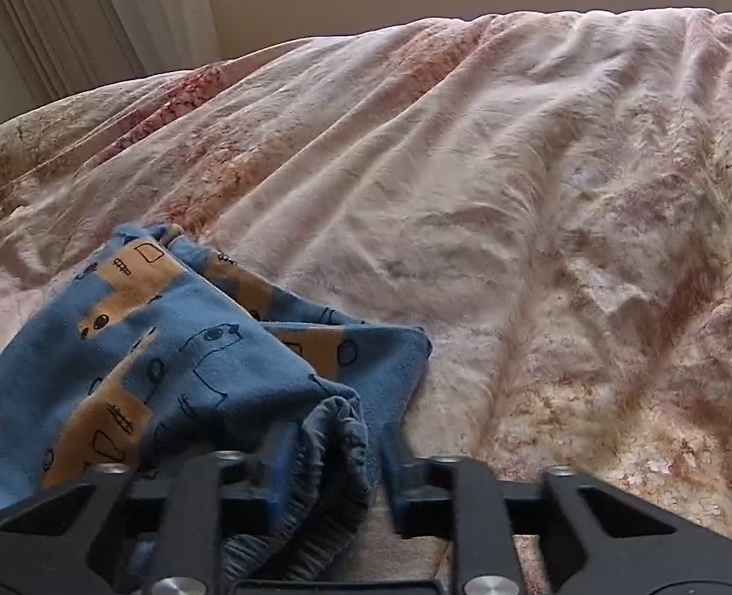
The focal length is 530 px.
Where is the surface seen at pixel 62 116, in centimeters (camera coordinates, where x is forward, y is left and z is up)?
(52.6, 35.3, 21.5)

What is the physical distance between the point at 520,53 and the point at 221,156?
23.1cm

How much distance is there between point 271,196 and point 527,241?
162 millimetres

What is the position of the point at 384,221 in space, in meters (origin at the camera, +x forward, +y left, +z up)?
(0.277, -0.010, 0.040)

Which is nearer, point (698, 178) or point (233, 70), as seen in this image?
point (698, 178)

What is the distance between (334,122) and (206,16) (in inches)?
62.09

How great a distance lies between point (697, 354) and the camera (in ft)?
0.58

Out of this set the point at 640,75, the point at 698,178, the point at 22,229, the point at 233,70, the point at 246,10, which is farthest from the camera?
the point at 246,10

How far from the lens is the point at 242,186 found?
343mm

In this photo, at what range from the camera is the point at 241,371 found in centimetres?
17.7

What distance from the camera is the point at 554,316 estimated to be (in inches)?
8.30

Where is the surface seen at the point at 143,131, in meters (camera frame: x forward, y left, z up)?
(0.442, 0.202, 0.154)

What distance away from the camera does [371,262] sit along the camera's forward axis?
0.26 meters

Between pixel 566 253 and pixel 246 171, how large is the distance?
218 millimetres

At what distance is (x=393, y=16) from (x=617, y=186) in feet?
4.86

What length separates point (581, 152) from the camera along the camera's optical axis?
0.26 m

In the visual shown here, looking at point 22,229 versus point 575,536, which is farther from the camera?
point 22,229

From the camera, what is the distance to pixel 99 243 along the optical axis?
0.37 meters

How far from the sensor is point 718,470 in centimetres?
14.5

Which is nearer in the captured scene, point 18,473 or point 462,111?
point 18,473

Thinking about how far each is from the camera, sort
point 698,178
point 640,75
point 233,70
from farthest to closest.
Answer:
1. point 233,70
2. point 640,75
3. point 698,178

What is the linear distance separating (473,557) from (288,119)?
35.8 centimetres

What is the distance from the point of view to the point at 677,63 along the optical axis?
11.67 inches
